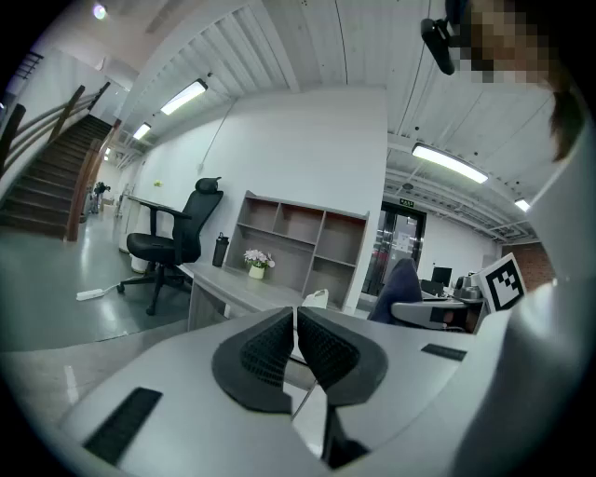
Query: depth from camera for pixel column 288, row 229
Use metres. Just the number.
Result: 1.024
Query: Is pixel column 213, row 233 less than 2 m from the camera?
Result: yep
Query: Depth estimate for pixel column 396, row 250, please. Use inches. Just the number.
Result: 112.1
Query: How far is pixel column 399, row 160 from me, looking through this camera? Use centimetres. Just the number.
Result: 189.5
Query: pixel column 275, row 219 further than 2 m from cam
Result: nope
